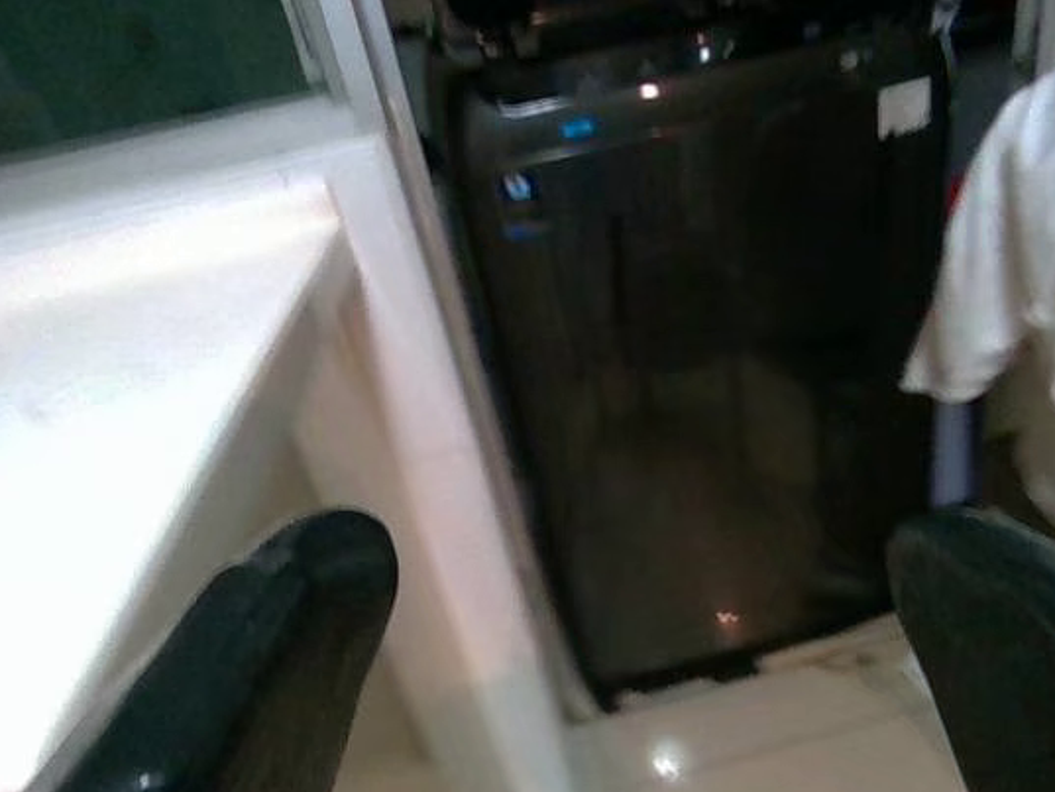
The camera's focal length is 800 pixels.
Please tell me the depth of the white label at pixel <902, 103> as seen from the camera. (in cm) 81cm
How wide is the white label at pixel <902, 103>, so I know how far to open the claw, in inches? 2in
